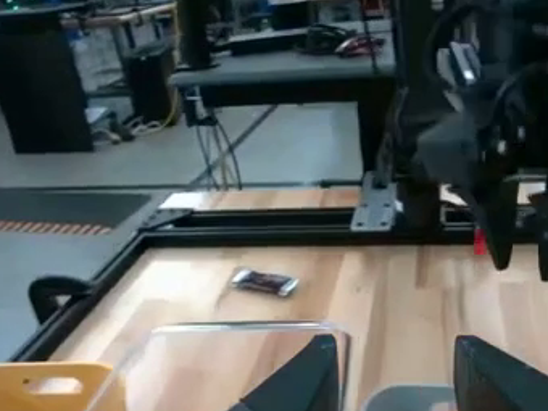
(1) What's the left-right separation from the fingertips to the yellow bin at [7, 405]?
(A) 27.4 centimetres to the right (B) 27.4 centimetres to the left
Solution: (B)
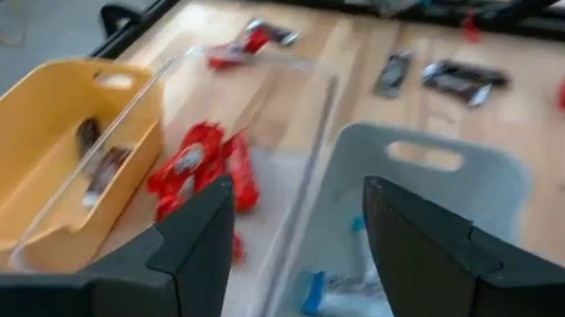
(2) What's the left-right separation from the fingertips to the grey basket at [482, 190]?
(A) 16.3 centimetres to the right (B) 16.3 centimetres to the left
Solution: (A)
